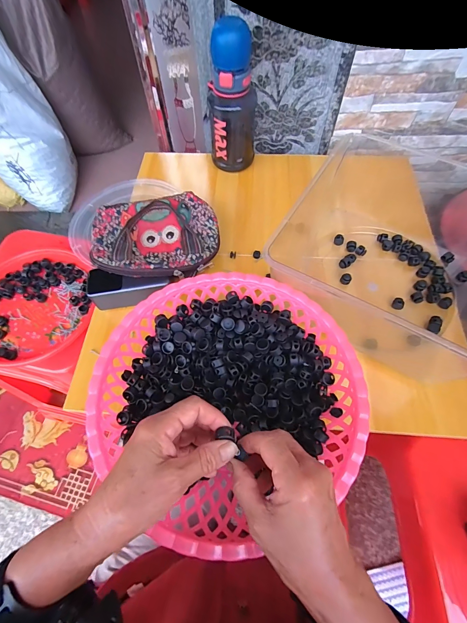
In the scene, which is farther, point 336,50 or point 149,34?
point 149,34

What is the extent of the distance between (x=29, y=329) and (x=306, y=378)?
1.576 ft

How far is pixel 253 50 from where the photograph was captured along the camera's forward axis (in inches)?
21.48

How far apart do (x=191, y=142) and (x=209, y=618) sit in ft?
3.15

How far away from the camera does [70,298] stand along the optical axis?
1.781 ft

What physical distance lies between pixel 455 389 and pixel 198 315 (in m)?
0.38

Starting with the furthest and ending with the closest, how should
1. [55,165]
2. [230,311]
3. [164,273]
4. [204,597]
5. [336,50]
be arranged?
[55,165], [336,50], [164,273], [230,311], [204,597]

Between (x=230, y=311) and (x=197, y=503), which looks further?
(x=230, y=311)

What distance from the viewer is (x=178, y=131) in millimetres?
829

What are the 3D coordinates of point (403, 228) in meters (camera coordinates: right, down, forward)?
(0.316, -0.153, 0.563)

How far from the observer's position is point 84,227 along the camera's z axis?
58.5 cm

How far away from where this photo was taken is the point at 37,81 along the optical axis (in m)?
1.13

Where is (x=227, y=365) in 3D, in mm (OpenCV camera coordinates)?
(-8, 72, 383)

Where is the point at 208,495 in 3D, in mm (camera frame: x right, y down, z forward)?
(-30, 217, 340)

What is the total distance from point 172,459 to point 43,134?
1394 millimetres

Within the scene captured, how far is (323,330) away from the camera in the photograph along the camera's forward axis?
0.38m

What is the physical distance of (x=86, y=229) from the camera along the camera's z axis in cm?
58.6

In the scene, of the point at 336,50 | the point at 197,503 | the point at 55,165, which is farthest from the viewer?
the point at 55,165

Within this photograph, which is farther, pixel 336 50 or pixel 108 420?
pixel 336 50

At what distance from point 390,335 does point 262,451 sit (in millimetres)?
319

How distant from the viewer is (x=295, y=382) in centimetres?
37.8

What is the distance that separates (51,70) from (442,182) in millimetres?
1393

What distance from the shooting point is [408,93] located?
596 millimetres
